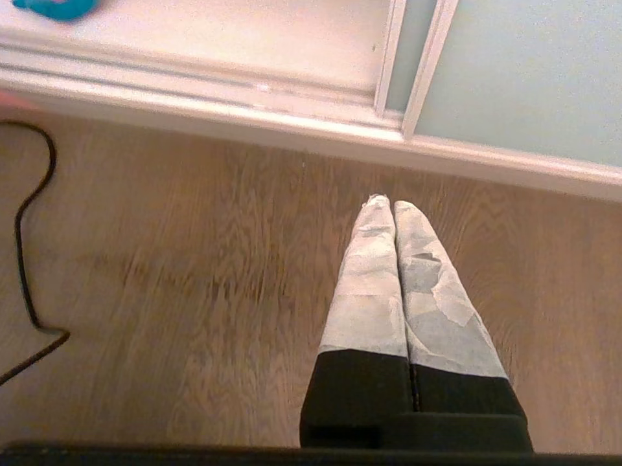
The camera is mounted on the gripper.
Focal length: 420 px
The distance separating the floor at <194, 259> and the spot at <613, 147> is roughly 699 mm.
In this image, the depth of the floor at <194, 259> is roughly 713 mm.
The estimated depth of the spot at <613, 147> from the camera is 610 mm.
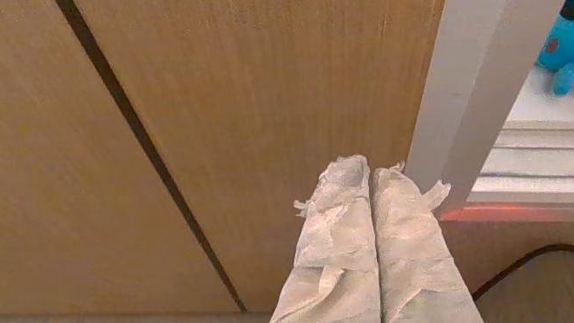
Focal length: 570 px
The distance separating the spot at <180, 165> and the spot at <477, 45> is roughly 245 mm.
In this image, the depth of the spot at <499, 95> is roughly 500 mm.
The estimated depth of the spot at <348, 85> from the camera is 288 mm.
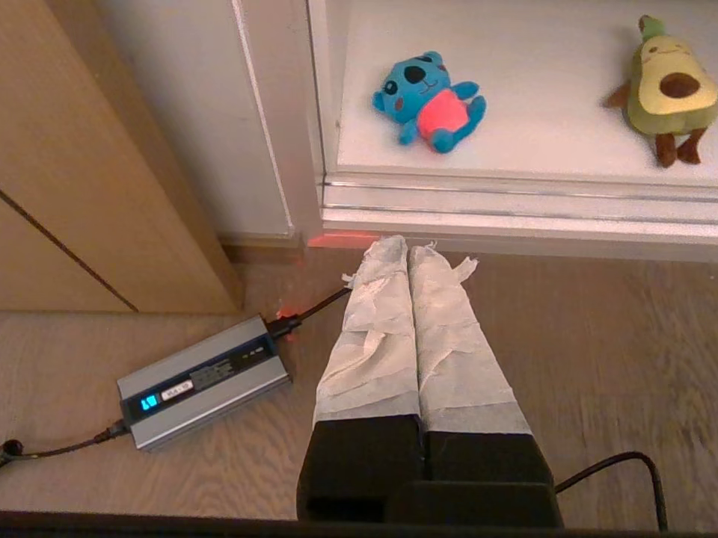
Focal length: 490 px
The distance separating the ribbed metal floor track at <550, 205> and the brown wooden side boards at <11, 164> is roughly 688 mm.
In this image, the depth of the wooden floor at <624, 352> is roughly 733 mm.
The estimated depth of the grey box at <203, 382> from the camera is 656 mm.
